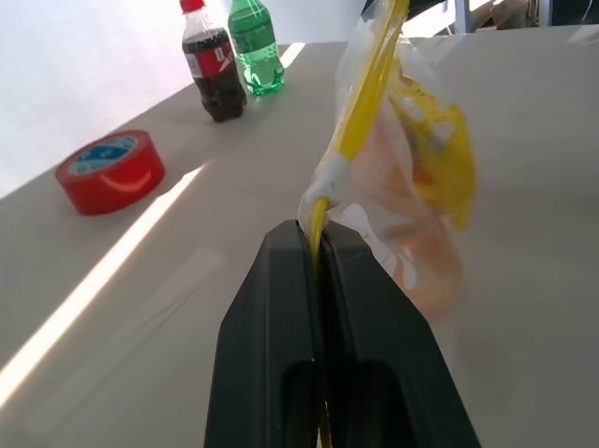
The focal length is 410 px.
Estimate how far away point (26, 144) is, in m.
0.76
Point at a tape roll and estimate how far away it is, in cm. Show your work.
Location: (113, 171)
Opposite edges: (68, 194), (156, 150)
Size in pixels = sqrt((156 - 68)^2 + (194 - 150)^2) = 98 px
True size ≈ 10.6 cm
Depth = focal length * true size / size in pixels = 410 * 10.6 / 98 = 44.3 cm
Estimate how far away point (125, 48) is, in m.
0.86
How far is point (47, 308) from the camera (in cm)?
33.9
